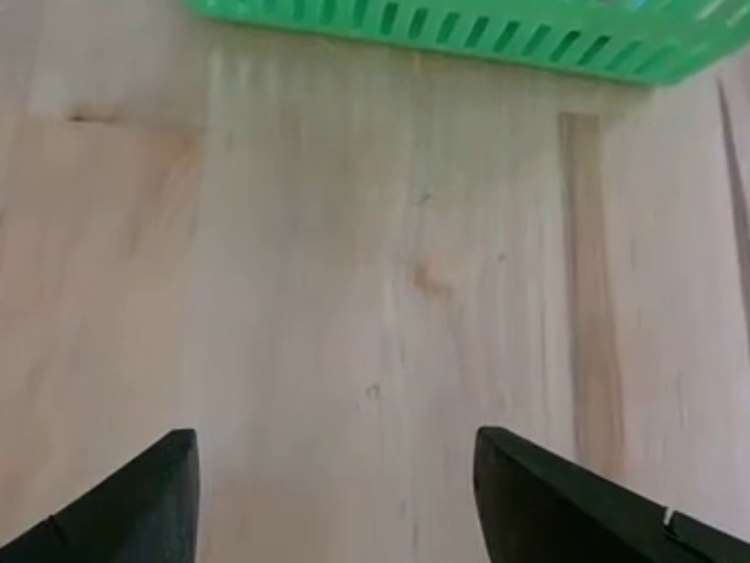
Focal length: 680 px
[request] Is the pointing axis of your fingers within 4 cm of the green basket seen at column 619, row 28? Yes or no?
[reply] no
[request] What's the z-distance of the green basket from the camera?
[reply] around 14.9 cm
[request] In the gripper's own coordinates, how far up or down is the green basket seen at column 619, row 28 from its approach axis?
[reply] up by 7.1 cm
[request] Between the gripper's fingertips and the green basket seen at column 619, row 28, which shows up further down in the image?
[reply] the gripper's fingertips
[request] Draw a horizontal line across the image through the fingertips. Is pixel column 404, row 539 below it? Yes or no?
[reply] yes
